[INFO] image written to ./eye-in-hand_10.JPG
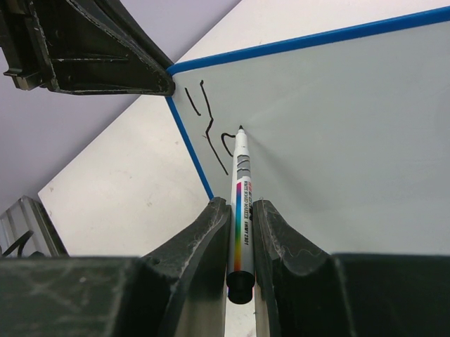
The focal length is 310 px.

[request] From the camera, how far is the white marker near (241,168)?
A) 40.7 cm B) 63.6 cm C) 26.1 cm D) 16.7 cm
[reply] D)
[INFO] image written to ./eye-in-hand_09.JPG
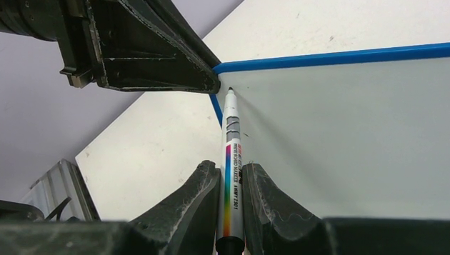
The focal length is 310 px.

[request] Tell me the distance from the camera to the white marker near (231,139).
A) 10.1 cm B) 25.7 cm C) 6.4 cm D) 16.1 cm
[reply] D)
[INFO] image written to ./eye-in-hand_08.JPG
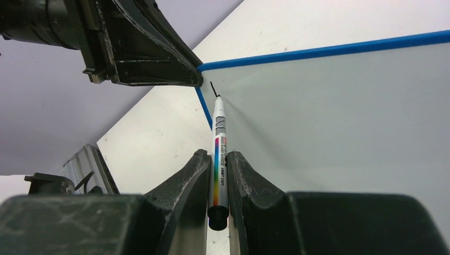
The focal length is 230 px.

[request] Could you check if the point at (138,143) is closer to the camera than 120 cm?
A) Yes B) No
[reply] A)
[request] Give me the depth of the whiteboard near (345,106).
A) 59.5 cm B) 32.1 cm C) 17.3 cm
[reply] C)
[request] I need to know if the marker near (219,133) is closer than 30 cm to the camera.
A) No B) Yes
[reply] B)
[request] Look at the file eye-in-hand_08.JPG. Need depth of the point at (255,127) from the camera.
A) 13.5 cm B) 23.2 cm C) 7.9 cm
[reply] B)
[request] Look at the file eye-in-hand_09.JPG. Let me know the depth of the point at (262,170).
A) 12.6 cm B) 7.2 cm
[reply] A)
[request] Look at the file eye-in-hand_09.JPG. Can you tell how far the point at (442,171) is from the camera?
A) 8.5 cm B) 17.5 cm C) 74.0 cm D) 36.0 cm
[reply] B)
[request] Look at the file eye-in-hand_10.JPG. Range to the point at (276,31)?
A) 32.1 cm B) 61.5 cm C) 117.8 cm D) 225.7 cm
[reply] B)
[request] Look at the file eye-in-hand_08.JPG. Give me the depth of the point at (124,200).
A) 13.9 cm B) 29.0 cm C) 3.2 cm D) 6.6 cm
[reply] C)
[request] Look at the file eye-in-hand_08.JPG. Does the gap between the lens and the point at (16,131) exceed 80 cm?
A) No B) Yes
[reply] A)
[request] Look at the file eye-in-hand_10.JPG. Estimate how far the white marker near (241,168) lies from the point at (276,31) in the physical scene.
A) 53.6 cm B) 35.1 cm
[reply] A)
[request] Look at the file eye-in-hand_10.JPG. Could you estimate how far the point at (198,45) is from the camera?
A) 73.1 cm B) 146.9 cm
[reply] A)
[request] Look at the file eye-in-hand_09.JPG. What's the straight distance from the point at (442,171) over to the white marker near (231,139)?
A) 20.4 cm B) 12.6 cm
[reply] B)
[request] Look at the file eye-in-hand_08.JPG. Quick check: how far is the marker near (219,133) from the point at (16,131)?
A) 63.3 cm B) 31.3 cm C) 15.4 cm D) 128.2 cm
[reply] A)
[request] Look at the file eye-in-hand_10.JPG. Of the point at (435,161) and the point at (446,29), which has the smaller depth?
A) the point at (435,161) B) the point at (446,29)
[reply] B)
